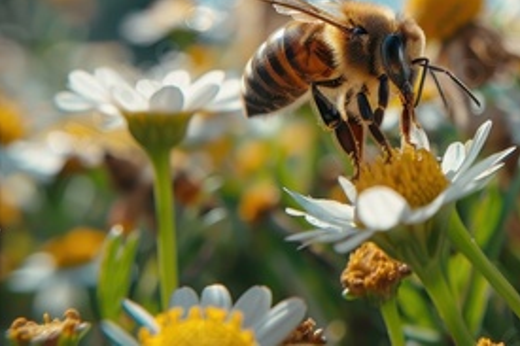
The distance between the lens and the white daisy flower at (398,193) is 10.5cm.
